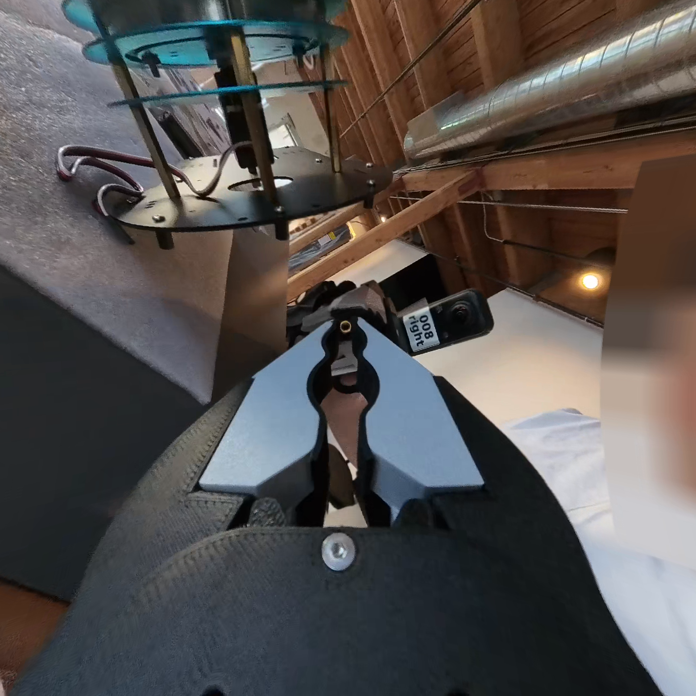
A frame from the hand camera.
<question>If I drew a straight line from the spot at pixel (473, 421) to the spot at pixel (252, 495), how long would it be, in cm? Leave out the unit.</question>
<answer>5.9</answer>
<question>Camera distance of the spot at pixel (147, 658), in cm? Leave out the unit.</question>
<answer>4.0</answer>
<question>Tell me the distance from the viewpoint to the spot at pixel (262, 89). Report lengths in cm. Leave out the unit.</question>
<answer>11.2</answer>
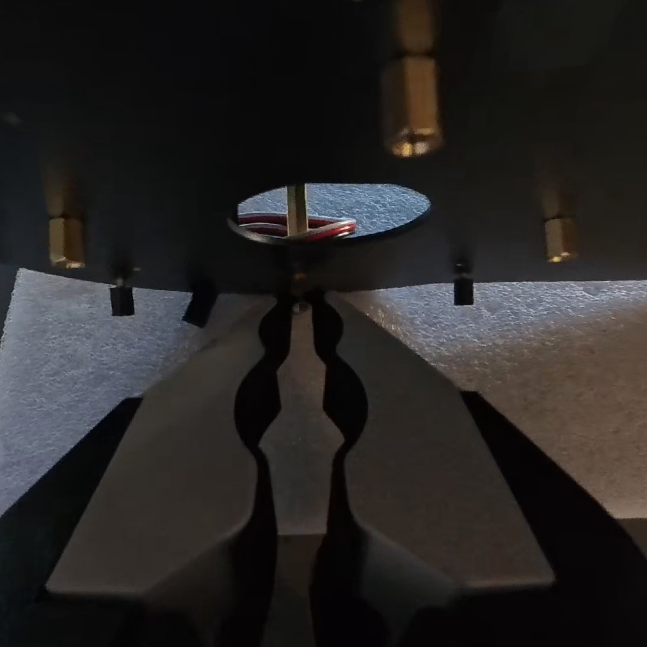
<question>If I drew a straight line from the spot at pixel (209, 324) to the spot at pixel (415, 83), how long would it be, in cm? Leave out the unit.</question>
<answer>12.9</answer>
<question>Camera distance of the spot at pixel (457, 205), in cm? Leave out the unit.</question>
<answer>10.1</answer>
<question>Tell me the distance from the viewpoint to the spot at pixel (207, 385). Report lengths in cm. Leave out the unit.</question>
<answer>9.8</answer>
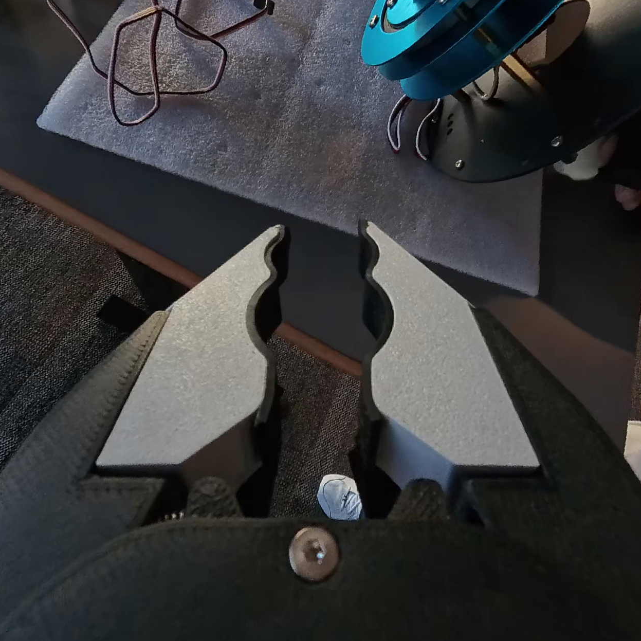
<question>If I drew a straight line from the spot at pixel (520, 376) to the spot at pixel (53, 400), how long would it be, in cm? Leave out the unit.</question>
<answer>126.8</answer>
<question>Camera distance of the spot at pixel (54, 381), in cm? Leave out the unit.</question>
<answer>112.0</answer>
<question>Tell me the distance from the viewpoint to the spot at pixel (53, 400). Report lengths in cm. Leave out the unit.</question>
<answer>111.0</answer>
